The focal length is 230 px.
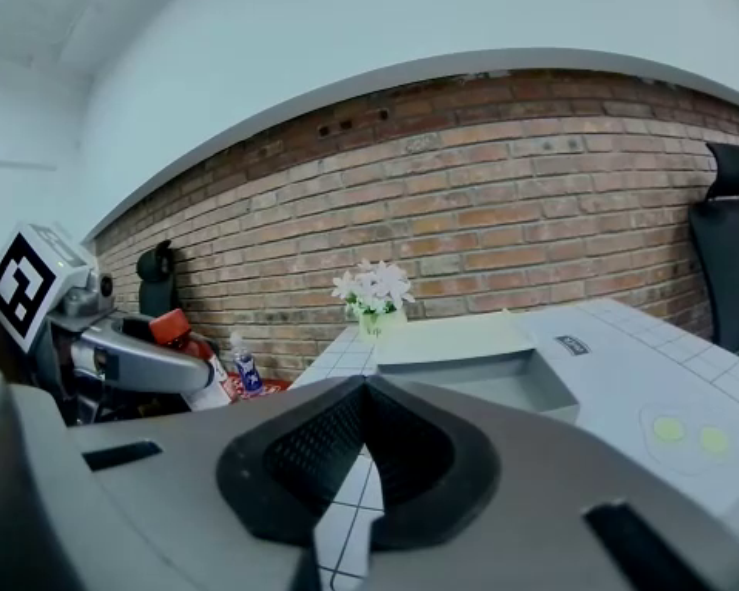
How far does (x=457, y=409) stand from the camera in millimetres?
70

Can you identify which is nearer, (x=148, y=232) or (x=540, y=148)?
(x=540, y=148)

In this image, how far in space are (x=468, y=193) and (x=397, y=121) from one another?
0.298m

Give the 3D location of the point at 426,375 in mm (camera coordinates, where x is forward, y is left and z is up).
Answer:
(365, -91, -129)

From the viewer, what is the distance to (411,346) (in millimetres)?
384

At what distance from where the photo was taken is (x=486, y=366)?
350 mm

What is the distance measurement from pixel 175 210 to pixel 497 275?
1.361 metres

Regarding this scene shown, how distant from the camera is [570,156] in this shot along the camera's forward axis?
1.536ft

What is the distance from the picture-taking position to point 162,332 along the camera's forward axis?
145 mm

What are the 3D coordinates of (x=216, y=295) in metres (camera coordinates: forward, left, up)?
(0.892, 0.651, -0.013)

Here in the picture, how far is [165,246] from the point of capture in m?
0.855

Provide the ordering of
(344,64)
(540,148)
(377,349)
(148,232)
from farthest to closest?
(148,232) > (540,148) > (344,64) > (377,349)

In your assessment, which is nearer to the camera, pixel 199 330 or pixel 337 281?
pixel 337 281

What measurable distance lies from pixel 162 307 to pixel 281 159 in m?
0.774

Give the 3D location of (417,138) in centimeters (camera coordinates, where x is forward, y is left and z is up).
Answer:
(56.6, -14.0, 44.3)

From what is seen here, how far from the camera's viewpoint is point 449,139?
0.546 metres

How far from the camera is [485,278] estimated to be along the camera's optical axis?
61.6cm

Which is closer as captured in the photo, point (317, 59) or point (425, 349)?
point (425, 349)

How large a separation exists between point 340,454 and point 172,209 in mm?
1320

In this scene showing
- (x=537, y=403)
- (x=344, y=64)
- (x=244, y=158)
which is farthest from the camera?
(x=244, y=158)

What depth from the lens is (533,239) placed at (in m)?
0.557

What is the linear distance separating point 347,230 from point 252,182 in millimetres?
421

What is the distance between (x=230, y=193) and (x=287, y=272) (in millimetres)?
401
